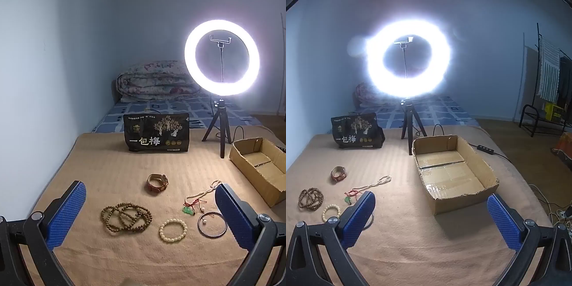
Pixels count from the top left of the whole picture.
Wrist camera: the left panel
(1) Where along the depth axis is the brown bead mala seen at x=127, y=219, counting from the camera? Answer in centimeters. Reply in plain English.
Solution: The camera sees the brown bead mala seen at x=127, y=219 at a depth of 33.2 centimeters.
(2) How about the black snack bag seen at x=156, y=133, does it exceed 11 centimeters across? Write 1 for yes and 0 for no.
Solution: 1
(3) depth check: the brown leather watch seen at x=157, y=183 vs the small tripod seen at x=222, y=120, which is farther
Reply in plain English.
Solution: In this photo, of the brown leather watch seen at x=157, y=183 and the small tripod seen at x=222, y=120, the more distant one is the small tripod.
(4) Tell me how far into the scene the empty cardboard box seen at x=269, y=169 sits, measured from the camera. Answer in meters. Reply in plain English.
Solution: Seen from the camera, the empty cardboard box seen at x=269, y=169 lies at a depth of 0.409 meters.
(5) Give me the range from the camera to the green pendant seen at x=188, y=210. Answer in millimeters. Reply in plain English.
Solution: Measured from the camera, the green pendant seen at x=188, y=210 is 340 millimeters away.
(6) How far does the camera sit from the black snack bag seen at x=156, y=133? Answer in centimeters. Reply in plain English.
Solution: In this image, the depth of the black snack bag seen at x=156, y=133 is roughly 55.8 centimeters.
